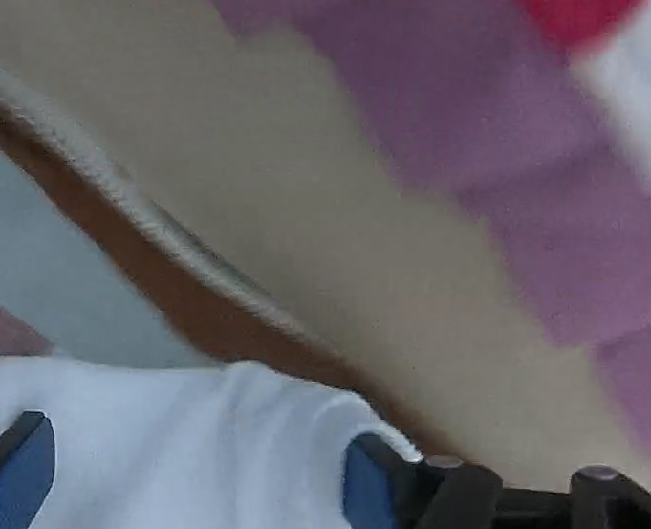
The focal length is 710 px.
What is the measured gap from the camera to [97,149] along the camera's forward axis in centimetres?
18.3

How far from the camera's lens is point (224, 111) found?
165 mm

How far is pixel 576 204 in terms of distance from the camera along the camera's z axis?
148mm

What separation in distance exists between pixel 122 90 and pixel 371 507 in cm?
11.3

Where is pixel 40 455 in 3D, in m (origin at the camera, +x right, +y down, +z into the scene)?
(-0.054, 0.037, 0.126)

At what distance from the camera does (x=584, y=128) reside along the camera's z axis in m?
0.133

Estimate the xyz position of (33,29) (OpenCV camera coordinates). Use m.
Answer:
(-0.070, -0.059, 0.158)

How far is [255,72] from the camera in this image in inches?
6.07

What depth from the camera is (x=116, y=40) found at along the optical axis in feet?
0.512

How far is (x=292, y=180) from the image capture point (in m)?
0.175

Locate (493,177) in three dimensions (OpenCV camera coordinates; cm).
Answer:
(3.7, -1.9, 15.2)

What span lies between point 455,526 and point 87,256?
0.145m

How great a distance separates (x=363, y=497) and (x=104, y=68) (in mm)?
115

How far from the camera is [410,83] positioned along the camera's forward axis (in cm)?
14.2

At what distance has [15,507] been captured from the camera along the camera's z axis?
0.360ft

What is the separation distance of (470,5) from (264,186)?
0.076 metres

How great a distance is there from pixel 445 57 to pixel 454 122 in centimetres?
1.6
